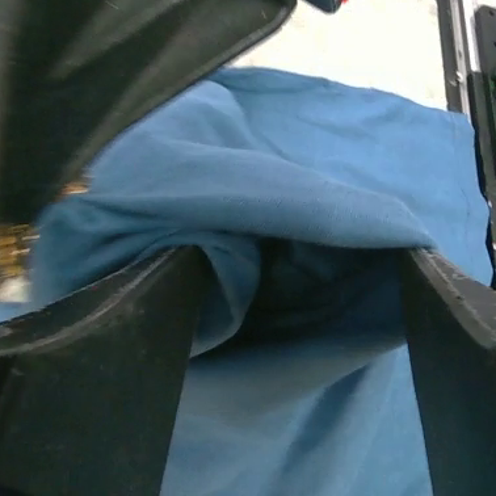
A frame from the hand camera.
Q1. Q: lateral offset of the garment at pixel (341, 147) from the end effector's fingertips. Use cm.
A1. 1.9 cm to the right

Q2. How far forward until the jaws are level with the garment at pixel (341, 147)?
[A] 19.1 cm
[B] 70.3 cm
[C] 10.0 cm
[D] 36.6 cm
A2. A

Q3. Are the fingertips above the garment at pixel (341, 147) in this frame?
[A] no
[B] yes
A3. A

